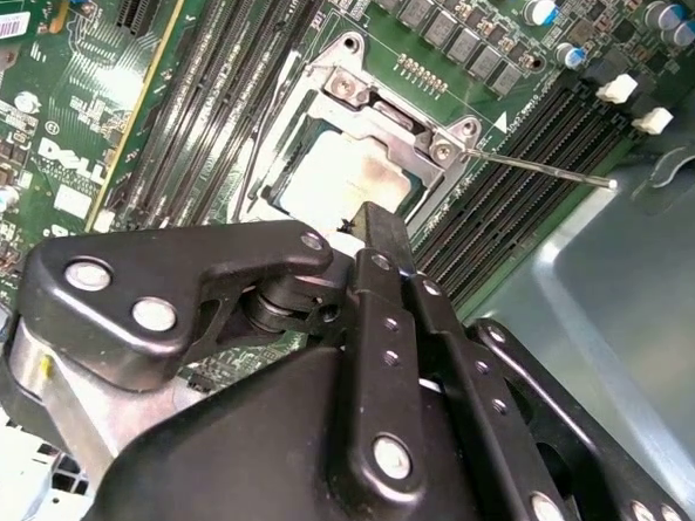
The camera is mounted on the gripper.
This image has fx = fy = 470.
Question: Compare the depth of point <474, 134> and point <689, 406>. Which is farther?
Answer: Point <474, 134> is further away.

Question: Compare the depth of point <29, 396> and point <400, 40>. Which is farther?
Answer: Point <400, 40> is further away.

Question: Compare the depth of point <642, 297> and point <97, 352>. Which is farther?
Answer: Point <642, 297> is further away.

